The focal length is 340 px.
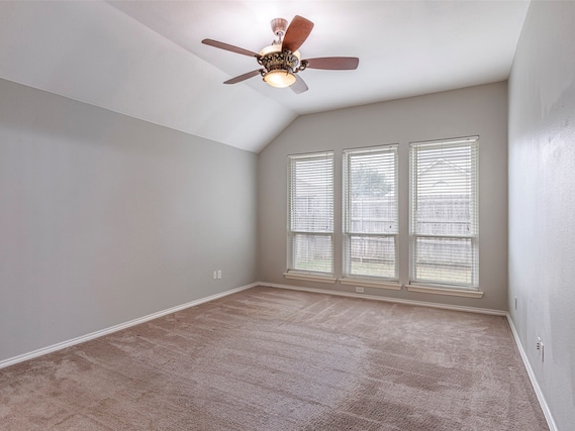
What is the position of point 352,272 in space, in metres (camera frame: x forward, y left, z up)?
(5.38, -1.03, -0.90)

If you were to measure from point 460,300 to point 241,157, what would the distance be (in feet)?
13.1

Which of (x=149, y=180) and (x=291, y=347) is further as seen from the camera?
(x=149, y=180)

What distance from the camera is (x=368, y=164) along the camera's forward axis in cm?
524

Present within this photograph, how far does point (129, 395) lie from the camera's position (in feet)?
7.96

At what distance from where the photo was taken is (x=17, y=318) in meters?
2.96

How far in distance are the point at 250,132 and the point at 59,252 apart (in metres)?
3.24

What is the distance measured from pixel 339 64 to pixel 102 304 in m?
3.41

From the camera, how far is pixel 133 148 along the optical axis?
3.99 meters

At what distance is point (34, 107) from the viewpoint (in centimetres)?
308

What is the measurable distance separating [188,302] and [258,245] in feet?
5.95

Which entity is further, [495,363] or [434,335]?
[434,335]

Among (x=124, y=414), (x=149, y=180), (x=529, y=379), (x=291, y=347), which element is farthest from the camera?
(x=149, y=180)

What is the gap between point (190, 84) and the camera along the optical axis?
400 centimetres

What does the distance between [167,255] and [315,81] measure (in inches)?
117

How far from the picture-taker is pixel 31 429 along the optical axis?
2052 millimetres

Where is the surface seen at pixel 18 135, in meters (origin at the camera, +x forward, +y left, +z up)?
(2.97, 2.36, 0.70)

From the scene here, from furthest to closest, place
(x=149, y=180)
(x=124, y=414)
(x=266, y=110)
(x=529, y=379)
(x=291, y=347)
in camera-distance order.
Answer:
(x=266, y=110), (x=149, y=180), (x=291, y=347), (x=529, y=379), (x=124, y=414)

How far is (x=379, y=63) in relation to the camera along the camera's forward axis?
3.81 m

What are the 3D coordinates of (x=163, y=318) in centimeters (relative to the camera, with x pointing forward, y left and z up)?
(418, 154, -128)

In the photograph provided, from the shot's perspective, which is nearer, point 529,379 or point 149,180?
point 529,379

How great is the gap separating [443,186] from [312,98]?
224 centimetres

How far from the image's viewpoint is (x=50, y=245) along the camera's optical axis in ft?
10.4
